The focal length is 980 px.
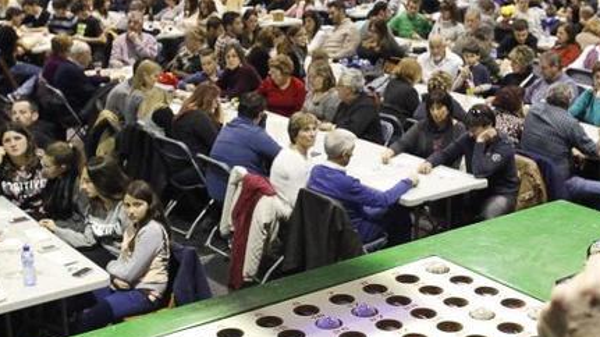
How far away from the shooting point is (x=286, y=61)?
26.6 feet

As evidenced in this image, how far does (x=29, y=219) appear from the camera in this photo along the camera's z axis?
18.3 feet

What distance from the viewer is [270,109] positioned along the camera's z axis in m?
8.23

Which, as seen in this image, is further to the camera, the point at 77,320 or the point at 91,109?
the point at 91,109

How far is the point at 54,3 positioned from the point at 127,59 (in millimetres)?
2433

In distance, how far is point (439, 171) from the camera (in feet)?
20.4

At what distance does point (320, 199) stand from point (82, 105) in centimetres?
479

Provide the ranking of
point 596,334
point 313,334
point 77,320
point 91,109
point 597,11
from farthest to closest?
point 597,11, point 91,109, point 77,320, point 313,334, point 596,334

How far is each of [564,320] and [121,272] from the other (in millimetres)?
4109

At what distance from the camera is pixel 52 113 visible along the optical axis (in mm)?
8470

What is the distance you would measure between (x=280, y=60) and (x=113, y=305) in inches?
148

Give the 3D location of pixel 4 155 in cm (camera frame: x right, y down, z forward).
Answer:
(-182, -8, 616)

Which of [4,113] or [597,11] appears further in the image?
[597,11]

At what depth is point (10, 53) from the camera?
1073cm

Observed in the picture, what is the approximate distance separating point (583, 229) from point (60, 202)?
3.97 meters

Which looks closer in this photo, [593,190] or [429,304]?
[429,304]

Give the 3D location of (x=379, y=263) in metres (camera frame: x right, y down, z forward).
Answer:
(0.21, 0.26, 2.64)

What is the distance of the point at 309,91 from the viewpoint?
7993mm

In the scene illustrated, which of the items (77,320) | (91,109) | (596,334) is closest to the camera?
(596,334)

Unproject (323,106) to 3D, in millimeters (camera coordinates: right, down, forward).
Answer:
(183, -472, 7549)

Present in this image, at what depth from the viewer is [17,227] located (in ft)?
17.9

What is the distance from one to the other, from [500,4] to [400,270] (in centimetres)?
1276

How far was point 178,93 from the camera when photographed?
873 centimetres
